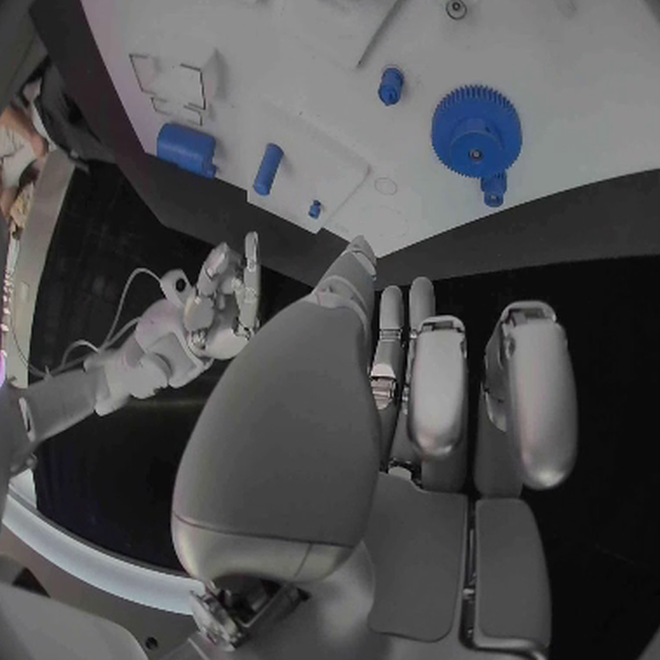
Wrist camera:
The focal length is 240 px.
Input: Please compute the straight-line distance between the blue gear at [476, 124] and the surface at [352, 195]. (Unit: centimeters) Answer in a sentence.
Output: A straight line from the blue gear at [476, 124] to the surface at [352, 195] would be 14.5 cm long.
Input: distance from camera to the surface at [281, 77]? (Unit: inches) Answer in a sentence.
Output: The depth of the surface at [281, 77] is 4.8 in.
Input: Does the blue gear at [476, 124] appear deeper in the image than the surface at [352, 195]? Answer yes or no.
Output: no
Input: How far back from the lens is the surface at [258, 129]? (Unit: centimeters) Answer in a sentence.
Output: Relative to the camera, the surface at [258, 129] sits at a depth of 17.0 cm.
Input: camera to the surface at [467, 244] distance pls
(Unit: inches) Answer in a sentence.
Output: The surface at [467, 244] sits 9.7 in from the camera.
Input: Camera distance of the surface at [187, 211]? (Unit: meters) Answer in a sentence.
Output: The range from the camera to the surface at [187, 211] is 0.361 m.
